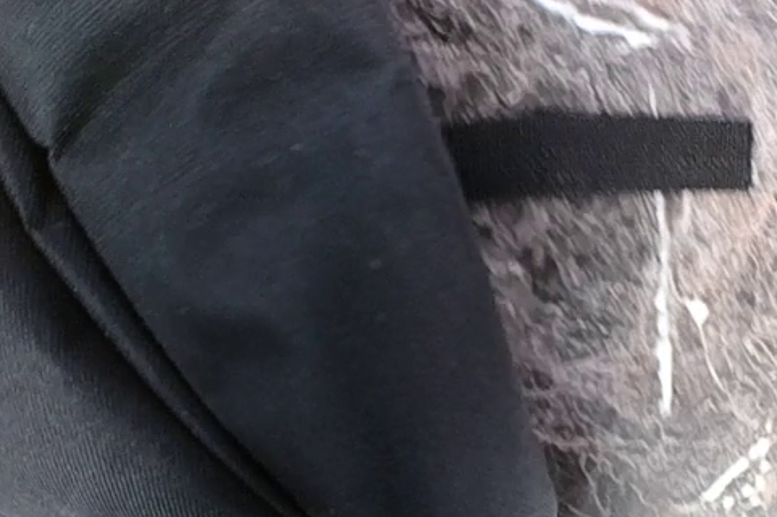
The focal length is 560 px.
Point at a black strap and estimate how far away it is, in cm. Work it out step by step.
Pixel: (541, 152)
Edge pixels: (597, 115), (601, 193)
Size in pixels = √((601 − 597)² + (193 − 115)²) = 78 px
Actual size ≈ 2.4 cm
Distance = focal length × actual size ÷ size in pixels = 560 × 2.4 ÷ 78 = 17.2 cm
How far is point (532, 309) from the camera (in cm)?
17.8
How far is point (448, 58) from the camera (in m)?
0.152
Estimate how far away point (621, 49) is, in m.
0.153
